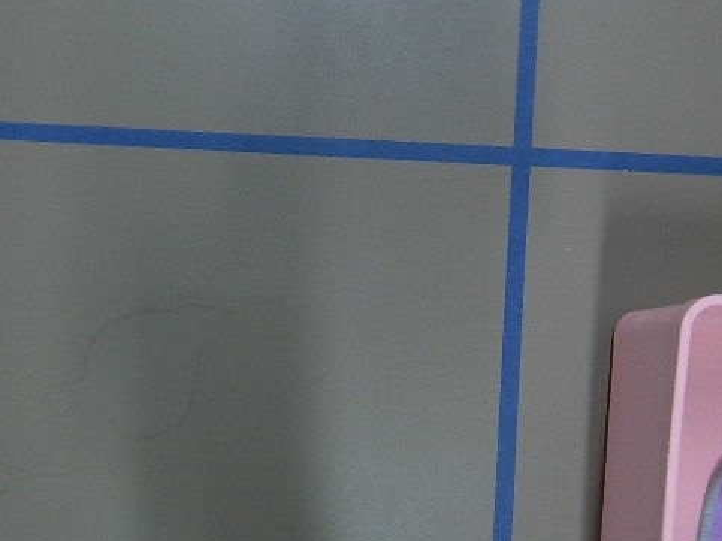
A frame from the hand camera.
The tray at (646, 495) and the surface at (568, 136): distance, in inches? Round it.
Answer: ~7 inches
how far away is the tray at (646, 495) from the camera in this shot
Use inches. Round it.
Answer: ~11 inches
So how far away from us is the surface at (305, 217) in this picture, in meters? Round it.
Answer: ~0.37 meters
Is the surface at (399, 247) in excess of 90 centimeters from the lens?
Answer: no
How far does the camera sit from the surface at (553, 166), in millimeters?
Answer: ~369 millimeters
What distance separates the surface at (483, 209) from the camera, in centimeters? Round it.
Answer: ~37 centimeters
